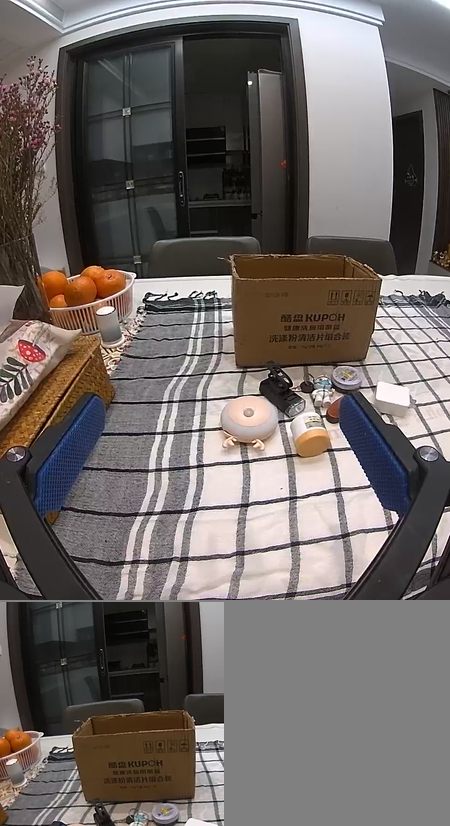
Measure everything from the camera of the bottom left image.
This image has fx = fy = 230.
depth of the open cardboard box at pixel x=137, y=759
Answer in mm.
It's about 404 mm away.
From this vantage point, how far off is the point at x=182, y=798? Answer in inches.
Roughly 16.2 in from the viewpoint.
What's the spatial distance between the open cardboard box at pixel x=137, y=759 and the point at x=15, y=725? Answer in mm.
Approximately 1832 mm.
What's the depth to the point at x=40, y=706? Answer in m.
Somewhere near 2.016 m.
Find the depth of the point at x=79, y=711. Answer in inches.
The camera is 38.7 in from the point at x=79, y=711.
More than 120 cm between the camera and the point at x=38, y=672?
Yep.
